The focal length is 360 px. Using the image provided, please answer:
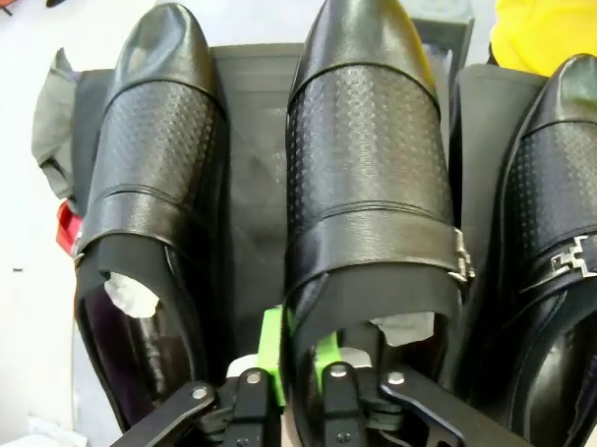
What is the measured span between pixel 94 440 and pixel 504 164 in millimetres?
1681

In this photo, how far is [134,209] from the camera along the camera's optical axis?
0.474ft

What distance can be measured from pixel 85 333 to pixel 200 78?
0.515 feet

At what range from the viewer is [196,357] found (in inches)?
5.85

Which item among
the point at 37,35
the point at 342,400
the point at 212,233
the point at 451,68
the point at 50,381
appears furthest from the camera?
the point at 37,35

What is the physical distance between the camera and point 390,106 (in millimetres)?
136

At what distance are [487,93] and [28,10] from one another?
3070 mm

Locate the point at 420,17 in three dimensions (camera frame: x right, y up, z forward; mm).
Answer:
(368, 628, 917)

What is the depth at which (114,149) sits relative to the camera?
0.165 m

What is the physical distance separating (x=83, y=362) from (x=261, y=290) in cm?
142.2

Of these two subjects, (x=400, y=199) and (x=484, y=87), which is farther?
(x=484, y=87)

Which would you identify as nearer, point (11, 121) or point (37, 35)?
point (11, 121)

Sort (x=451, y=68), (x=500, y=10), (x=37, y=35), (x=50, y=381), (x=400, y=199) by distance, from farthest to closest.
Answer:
(x=37, y=35)
(x=50, y=381)
(x=451, y=68)
(x=500, y=10)
(x=400, y=199)

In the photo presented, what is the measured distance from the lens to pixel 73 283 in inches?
50.85

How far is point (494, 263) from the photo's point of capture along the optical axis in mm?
202

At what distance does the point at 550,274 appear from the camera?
0.468ft

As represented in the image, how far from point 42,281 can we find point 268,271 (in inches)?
62.37

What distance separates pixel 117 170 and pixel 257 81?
4.38 inches

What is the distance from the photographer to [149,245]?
141mm

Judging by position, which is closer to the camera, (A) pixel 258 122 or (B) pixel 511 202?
(B) pixel 511 202

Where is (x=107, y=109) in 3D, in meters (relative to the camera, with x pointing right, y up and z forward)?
(-0.114, 0.069, 0.185)

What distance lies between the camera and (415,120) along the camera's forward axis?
5.39 inches

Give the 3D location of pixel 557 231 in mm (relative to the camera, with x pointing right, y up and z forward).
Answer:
(133, -3, 151)
